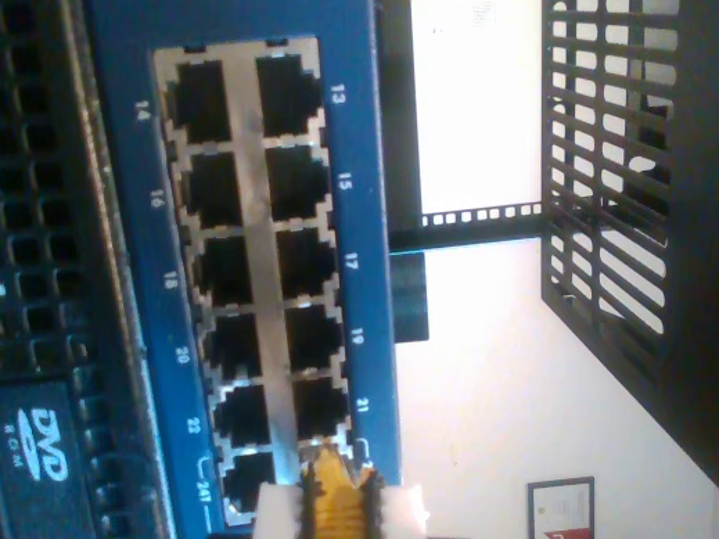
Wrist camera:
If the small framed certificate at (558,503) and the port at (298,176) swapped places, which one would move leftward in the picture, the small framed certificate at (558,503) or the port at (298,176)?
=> the small framed certificate
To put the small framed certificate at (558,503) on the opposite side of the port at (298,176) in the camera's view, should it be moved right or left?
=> left
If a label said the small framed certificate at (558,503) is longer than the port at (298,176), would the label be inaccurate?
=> no
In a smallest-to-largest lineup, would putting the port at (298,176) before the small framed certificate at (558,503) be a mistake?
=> no
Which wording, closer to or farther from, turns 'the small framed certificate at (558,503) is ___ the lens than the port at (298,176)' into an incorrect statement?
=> closer to
